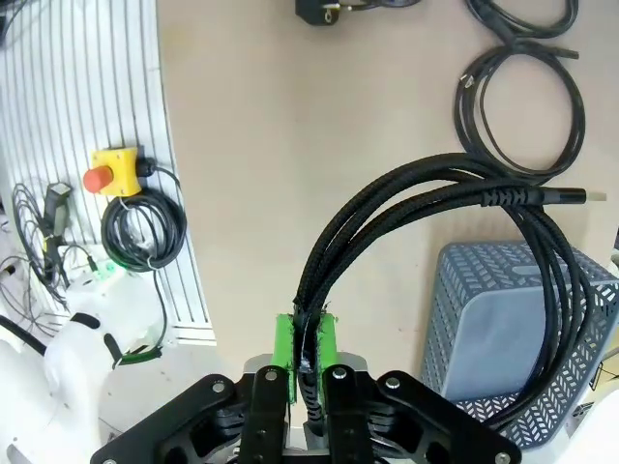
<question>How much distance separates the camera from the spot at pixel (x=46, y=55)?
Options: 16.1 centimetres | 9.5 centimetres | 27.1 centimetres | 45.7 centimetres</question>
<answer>45.7 centimetres</answer>
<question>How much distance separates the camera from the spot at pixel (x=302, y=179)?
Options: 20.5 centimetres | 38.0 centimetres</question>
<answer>38.0 centimetres</answer>
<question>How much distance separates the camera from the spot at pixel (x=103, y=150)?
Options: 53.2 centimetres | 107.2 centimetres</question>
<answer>53.2 centimetres</answer>
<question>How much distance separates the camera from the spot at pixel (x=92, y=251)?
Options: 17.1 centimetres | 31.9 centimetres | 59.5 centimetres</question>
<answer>59.5 centimetres</answer>
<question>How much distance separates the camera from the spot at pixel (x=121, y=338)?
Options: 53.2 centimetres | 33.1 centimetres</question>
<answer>53.2 centimetres</answer>
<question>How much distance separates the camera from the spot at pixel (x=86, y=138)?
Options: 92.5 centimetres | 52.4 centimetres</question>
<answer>52.4 centimetres</answer>
